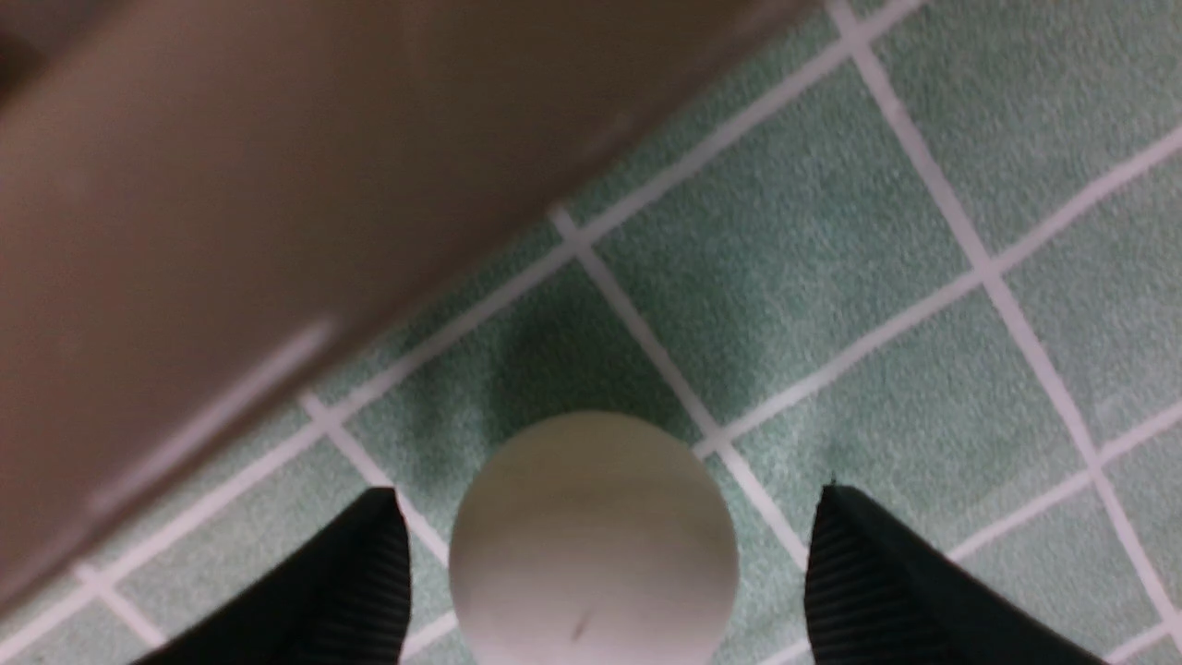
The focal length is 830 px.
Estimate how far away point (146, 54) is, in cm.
10.6
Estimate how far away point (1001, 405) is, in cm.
13.4
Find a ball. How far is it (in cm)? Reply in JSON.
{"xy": [593, 566], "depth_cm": 9.8}
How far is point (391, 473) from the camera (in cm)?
13.2
